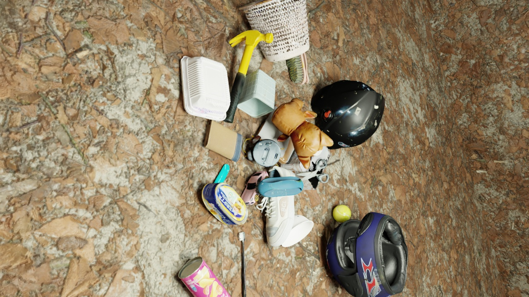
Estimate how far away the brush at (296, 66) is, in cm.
136.3
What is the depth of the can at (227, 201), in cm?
100.2
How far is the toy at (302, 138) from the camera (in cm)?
113.5
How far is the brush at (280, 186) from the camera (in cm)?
106.5
